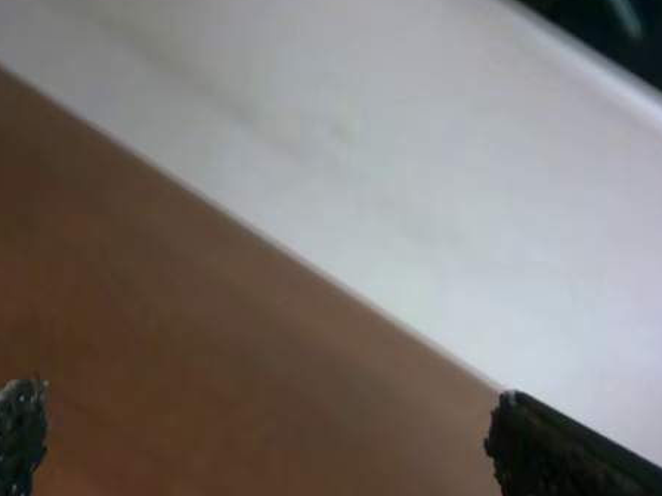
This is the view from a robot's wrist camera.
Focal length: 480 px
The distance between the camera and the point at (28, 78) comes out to 62.3 cm.
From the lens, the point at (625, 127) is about 57.1 cm away.
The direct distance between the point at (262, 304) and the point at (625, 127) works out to 45.1 cm.
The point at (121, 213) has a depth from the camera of 50.5 cm.
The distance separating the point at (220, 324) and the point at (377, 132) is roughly 30.6 cm.
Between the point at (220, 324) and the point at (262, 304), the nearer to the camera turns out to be the point at (220, 324).
